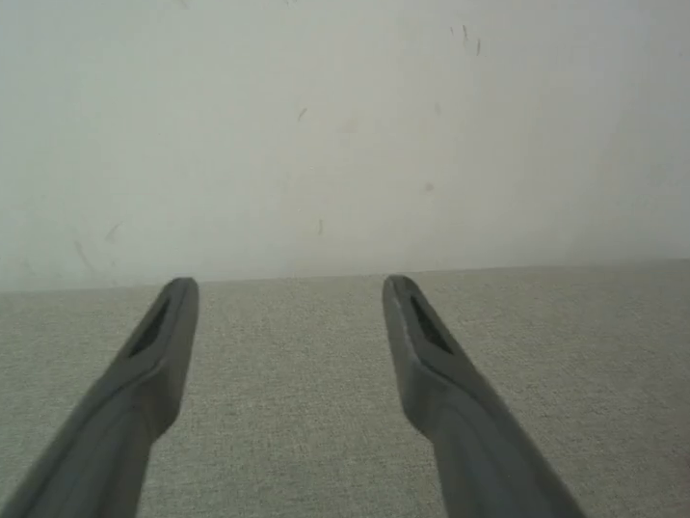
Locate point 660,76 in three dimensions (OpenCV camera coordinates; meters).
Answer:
(0.356, -0.206, 0.542)

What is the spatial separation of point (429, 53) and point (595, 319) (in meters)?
0.289

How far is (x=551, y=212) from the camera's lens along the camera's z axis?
0.605 m

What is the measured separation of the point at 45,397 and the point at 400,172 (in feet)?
1.302

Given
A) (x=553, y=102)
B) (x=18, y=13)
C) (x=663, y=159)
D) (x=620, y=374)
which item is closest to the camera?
(x=620, y=374)

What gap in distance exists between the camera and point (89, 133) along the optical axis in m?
0.439

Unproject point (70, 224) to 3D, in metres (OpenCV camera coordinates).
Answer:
(-0.291, -0.036, 0.481)

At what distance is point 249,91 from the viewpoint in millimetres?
453

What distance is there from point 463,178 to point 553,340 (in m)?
0.248

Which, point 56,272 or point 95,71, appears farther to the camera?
point 56,272

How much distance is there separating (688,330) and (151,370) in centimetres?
43.1

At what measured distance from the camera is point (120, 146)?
17.83 inches

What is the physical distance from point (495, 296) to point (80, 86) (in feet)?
1.379

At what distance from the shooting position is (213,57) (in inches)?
16.92

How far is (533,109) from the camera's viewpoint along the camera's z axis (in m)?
0.528

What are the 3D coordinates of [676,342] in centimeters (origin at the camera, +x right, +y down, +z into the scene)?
(24.3, 6.1, 36.9)

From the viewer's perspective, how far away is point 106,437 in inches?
2.60

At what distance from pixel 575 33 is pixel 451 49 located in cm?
13.7

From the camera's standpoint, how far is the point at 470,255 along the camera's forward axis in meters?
0.611

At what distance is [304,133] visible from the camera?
0.487 metres

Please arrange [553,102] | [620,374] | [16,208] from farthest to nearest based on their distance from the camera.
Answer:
[553,102] → [16,208] → [620,374]

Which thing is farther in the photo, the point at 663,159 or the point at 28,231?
the point at 663,159

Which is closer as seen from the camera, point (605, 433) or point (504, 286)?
point (605, 433)
